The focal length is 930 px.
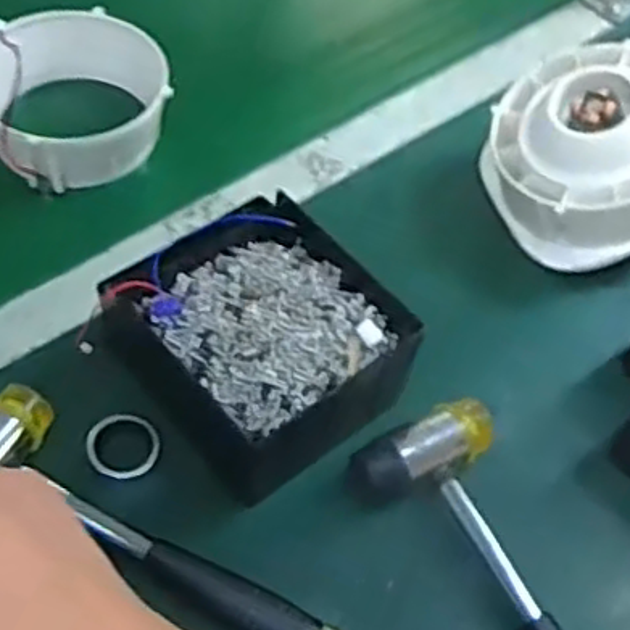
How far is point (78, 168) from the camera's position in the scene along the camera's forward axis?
0.626 m

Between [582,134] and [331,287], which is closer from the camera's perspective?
[331,287]

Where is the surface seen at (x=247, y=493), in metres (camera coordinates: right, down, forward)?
(-0.036, 0.096, 0.493)

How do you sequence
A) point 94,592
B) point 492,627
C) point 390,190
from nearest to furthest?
1. point 94,592
2. point 492,627
3. point 390,190

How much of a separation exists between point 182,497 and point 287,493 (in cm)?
5.6

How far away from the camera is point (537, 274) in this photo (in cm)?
62.3

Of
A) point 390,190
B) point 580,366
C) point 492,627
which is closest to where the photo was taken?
point 492,627

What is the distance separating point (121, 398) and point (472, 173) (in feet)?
0.985

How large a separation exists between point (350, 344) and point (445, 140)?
0.241 meters

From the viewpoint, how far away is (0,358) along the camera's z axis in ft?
1.777

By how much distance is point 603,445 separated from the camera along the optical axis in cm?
54.1

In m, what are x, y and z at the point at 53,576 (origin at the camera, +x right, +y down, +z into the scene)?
(-0.063, 0.063, 0.220)

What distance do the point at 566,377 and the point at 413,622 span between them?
7.48 inches

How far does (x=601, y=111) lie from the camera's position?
58.9 centimetres

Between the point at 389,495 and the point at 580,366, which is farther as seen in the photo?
the point at 580,366

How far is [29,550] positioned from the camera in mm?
220

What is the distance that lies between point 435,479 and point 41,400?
21.9 cm

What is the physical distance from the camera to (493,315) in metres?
0.601

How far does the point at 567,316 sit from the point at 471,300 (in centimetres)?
6.3

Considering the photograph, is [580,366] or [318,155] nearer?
[580,366]

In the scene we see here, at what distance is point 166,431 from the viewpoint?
1.669 feet

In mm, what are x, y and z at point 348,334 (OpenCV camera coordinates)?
(18, 11, 503)

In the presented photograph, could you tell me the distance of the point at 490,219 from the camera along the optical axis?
645mm
